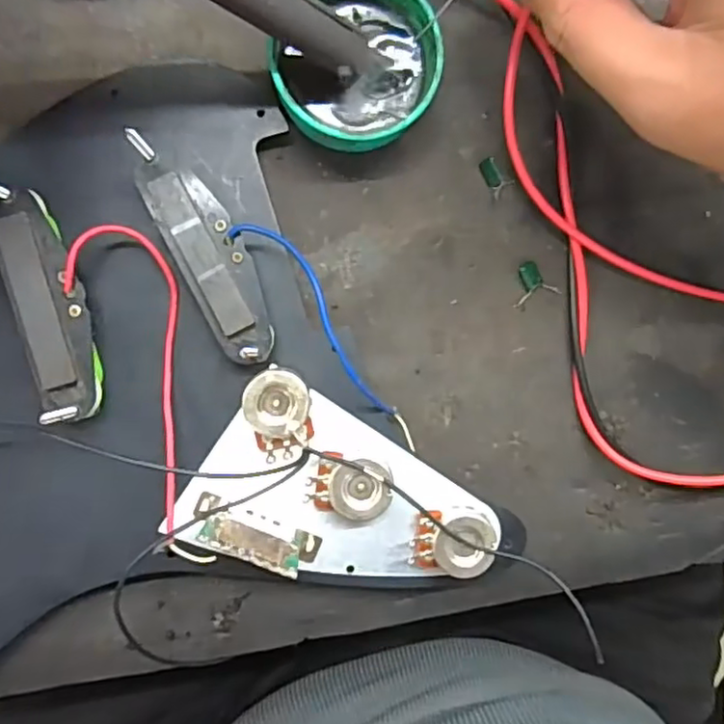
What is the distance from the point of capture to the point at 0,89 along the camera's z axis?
235mm

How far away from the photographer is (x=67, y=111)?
23.7 cm

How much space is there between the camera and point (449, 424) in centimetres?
26.3

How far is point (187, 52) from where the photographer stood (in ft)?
0.783

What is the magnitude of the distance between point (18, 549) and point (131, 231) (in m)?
0.119

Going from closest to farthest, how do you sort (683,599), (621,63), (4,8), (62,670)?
(621,63) → (4,8) → (62,670) → (683,599)

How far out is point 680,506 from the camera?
0.278 metres

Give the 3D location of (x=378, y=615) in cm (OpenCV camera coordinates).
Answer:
(0.8, 10.3, 27.1)

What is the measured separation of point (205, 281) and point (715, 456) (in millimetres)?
227

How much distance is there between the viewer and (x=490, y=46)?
245mm

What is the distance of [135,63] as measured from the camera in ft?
0.780

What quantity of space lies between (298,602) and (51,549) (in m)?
0.094

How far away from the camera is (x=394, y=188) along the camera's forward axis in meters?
0.252

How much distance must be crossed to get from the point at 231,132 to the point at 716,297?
0.687 feet

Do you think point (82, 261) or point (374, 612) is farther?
point (374, 612)

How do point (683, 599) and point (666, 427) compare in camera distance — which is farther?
point (683, 599)

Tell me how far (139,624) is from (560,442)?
181 mm

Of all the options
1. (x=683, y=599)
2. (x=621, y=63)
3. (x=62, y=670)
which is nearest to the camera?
(x=621, y=63)

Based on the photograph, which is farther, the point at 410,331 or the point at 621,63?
the point at 410,331

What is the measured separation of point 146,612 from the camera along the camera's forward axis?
0.258 metres

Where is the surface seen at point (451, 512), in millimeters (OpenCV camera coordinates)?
(34, 55, 240)

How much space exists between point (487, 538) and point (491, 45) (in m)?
0.189

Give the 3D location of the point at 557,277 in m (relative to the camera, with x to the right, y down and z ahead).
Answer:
(0.081, -0.035, 0.259)
